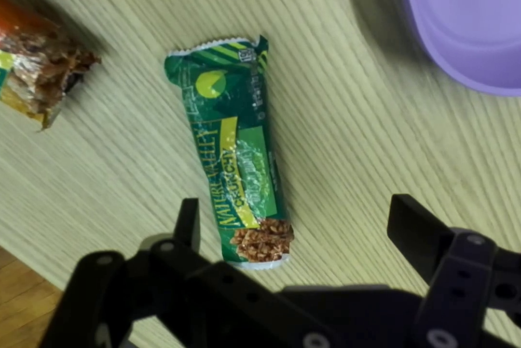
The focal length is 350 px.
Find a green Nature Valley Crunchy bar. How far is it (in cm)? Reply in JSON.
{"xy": [217, 70], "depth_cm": 17.1}
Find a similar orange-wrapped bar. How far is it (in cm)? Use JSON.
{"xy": [5, 49], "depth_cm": 14.7}
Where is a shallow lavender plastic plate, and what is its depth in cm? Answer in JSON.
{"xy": [474, 33], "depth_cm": 17.7}
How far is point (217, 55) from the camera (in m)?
0.171
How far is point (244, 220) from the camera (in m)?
0.203
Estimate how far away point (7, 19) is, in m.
0.146
